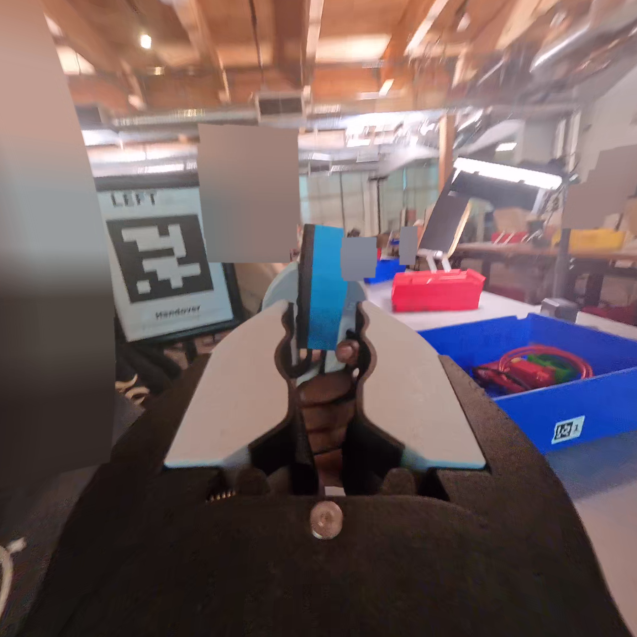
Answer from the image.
**What's the z-distance of the grey table at (612, 491) from the camera? Answer in a sentence.**
In this image, the depth of the grey table at (612, 491) is roughly 28.1 cm.

**What's the z-distance of the block at (326, 288) from the camera? Answer in a sentence.**
In this image, the depth of the block at (326, 288) is roughly 13.5 cm.

**What's the z-distance of the framed marker board at (162, 262) from the camera? Answer in a sentence.**
In this image, the depth of the framed marker board at (162, 262) is roughly 55.6 cm.

**What's the z-distance of the red bin at (435, 289) from the camera? Answer in a sentence.**
In this image, the depth of the red bin at (435, 289) is roughly 95.8 cm.

**What's the z-distance of the surface at (217, 80) from the camera? Answer in a sentence.**
In this image, the depth of the surface at (217, 80) is roughly 414.5 cm.

**What's the z-distance of the surface at (612, 405) from the camera? Answer in a sentence.**
In this image, the depth of the surface at (612, 405) is roughly 32.4 cm.

**Distance from camera to the surface at (122, 162) minus distance to the surface at (4, 631): what is it? Answer in a sentence.**
The camera's distance to the surface at (122, 162) is greater than its distance to the surface at (4, 631) by 468.7 cm.

